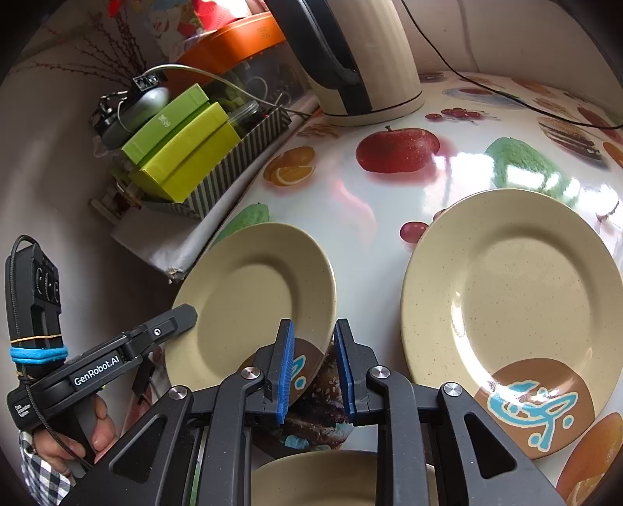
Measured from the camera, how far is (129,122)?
23.8 centimetres

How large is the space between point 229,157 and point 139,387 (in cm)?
30.1

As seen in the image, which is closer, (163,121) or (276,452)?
(276,452)

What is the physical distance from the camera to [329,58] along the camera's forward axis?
14.5cm

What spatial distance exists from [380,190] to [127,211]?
836 mm

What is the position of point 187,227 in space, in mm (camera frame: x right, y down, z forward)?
(-169, -50, 294)

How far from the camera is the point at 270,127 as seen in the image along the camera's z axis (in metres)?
0.321

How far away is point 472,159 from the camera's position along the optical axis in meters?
0.154

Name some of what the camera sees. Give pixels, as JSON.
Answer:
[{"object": "kettle", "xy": [370, 58]}]

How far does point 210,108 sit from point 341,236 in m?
0.284

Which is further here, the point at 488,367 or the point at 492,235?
the point at 492,235

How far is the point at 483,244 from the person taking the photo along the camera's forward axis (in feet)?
0.358

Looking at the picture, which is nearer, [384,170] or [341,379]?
[341,379]

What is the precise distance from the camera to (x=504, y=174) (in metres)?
0.133

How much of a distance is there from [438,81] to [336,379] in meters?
0.426

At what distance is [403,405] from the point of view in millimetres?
60

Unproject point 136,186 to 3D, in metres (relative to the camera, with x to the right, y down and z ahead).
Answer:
(-0.436, -0.194, 0.459)

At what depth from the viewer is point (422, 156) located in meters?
0.178
